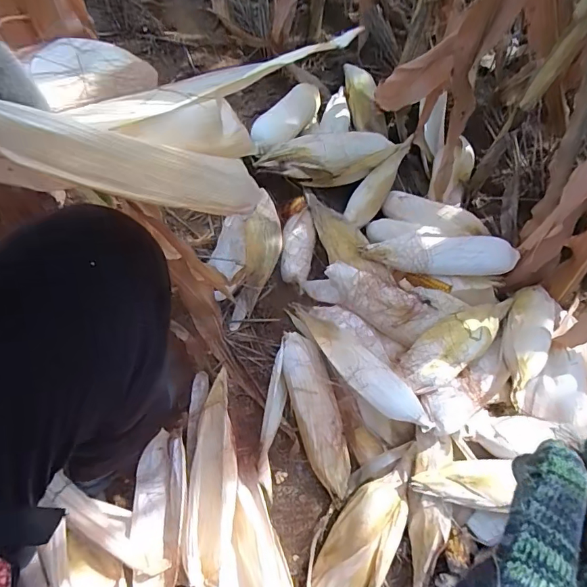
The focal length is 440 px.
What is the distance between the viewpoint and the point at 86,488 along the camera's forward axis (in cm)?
57.3

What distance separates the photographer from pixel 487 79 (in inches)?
43.41

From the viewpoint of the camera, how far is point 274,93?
103.4cm

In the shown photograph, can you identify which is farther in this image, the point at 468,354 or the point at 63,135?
the point at 468,354

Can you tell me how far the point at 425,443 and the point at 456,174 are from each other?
540 millimetres

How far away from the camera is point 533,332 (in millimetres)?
660

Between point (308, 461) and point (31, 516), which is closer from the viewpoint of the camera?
point (31, 516)

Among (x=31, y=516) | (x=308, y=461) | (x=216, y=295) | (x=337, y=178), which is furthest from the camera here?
(x=337, y=178)

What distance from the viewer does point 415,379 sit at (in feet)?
2.00

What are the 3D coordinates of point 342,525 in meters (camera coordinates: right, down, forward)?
(0.071, 0.335, 0.644)

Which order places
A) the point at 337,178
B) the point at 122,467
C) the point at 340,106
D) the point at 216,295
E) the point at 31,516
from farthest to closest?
the point at 340,106 > the point at 337,178 > the point at 216,295 > the point at 122,467 > the point at 31,516

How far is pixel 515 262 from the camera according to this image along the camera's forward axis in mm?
764

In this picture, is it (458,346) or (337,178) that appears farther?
(337,178)

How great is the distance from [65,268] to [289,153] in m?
0.58

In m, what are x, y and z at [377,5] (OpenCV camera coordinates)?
(0.209, -0.720, 1.110)

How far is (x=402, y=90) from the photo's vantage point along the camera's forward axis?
0.86m

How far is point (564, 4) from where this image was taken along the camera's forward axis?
2.414 feet

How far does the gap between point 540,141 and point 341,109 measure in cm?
46.6

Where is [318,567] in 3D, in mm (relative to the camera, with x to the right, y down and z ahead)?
(35, 387, 629)

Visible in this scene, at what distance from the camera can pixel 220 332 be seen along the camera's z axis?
0.77m

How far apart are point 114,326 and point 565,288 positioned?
0.72m

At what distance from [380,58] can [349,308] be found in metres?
0.81

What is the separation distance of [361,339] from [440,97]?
1.923 feet
